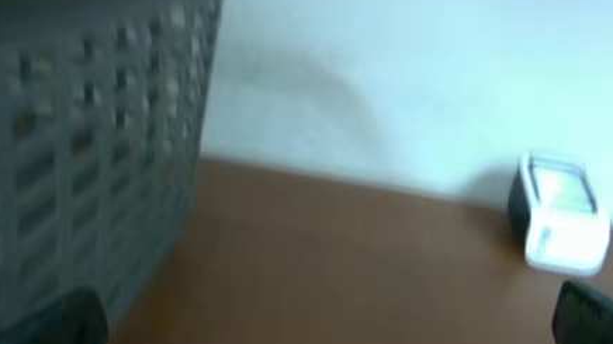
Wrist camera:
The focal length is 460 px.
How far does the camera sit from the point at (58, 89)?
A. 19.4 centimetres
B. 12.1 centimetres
A
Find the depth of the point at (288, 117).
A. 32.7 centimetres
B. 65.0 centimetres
B
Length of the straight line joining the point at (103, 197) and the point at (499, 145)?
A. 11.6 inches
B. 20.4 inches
B
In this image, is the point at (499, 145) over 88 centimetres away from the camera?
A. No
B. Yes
A
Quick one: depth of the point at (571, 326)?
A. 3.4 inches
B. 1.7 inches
A
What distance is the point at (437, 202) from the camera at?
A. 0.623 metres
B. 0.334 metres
A
